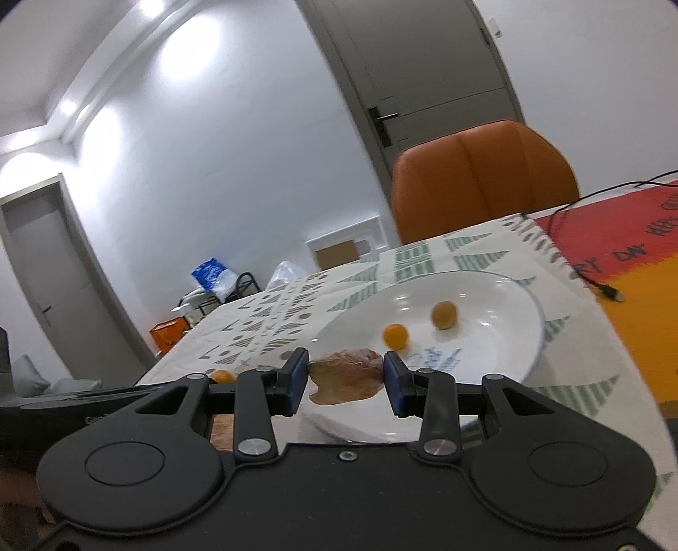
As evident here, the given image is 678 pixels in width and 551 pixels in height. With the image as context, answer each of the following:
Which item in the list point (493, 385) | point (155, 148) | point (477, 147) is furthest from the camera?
point (155, 148)

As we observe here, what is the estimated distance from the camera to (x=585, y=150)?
2.873 ft

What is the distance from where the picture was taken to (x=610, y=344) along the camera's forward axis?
0.163m

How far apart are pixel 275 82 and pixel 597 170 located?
5.412 ft

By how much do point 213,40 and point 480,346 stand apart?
216.2 centimetres

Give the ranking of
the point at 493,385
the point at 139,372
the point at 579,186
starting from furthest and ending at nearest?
the point at 139,372 > the point at 579,186 > the point at 493,385

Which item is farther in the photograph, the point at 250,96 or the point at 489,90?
the point at 250,96

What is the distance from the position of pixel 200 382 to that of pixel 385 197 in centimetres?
169.4

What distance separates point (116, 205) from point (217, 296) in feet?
4.118

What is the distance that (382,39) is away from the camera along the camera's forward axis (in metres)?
1.310

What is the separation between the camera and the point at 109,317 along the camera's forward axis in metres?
2.245

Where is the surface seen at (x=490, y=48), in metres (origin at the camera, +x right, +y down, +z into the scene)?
(0.745, -1.210, 1.203)

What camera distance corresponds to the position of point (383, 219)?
1.742 meters

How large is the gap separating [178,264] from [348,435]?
2.370m

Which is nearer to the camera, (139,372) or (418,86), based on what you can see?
(418,86)

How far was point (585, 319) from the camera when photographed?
199 millimetres

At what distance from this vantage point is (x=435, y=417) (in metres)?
0.068

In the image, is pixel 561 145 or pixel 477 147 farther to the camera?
pixel 561 145

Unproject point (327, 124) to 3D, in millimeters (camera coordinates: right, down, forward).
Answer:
(-111, -843, 1570)

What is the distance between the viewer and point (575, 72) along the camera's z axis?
2.241 feet

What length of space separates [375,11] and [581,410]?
1871mm

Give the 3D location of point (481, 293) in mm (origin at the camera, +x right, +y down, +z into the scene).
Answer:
(122, 13, 273)

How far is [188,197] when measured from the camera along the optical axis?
1.908 meters
